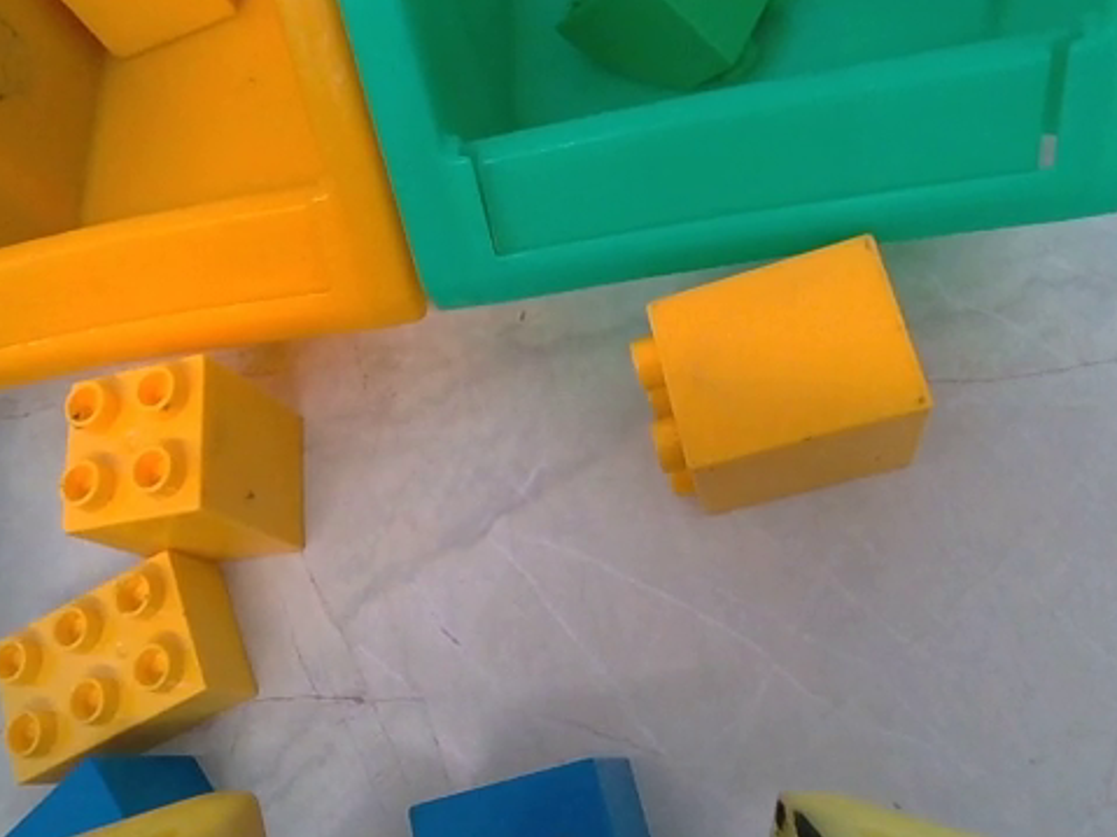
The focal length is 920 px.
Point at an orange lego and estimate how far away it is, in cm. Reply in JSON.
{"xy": [183, 458], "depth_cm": 17.1}
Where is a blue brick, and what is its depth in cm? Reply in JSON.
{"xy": [110, 789], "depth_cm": 16.6}
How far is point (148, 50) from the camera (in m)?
0.256
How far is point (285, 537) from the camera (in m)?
0.196
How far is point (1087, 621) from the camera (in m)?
0.153
